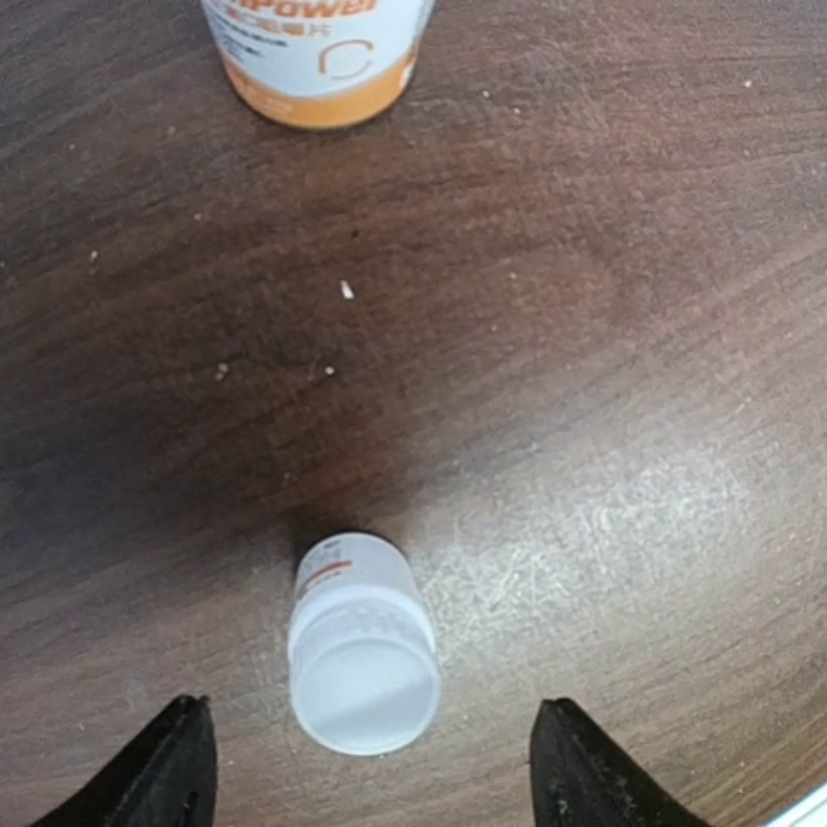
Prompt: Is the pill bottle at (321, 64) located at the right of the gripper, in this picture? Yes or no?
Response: no

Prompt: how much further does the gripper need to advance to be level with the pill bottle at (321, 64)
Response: 6.2 centimetres

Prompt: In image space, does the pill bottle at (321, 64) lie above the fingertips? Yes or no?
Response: yes

